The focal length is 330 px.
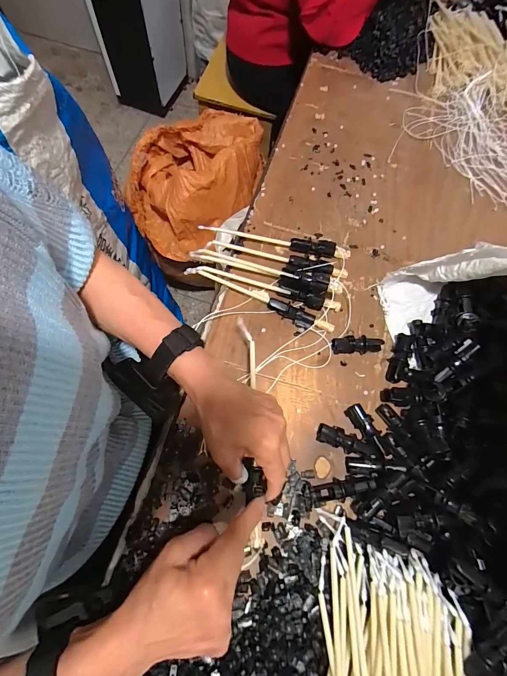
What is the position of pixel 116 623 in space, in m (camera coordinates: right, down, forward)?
(-0.102, 0.206, 0.249)

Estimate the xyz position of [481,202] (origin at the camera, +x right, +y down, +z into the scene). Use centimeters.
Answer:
(38.2, -23.3, 54.9)

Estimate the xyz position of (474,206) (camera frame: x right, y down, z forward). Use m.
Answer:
(0.368, -0.225, 0.547)

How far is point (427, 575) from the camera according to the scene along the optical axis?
35.3cm

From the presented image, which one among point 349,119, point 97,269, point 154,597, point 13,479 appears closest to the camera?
point 13,479

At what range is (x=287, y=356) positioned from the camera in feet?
1.458

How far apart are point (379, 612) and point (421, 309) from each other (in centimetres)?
36.2

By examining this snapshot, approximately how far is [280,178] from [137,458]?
1.533 feet

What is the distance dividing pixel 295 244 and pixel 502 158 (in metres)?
0.424

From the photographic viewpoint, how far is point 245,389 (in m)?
0.326

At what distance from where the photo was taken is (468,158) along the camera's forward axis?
0.568m

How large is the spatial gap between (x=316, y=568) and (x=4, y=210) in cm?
43.4

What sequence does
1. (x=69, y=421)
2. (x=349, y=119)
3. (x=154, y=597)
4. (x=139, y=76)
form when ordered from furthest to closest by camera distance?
(x=139, y=76) → (x=349, y=119) → (x=154, y=597) → (x=69, y=421)

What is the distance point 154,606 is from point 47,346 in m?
0.203

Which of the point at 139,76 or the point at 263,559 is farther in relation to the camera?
the point at 139,76

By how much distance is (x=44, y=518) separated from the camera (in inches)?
8.52

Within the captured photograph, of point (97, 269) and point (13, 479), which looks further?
point (97, 269)

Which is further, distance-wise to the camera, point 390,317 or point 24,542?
point 390,317

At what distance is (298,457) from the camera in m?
0.410

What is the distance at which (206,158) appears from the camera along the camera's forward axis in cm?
85.1

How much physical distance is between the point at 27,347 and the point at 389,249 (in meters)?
0.494

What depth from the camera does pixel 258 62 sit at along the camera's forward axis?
71.3 centimetres

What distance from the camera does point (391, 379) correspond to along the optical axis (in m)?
0.443
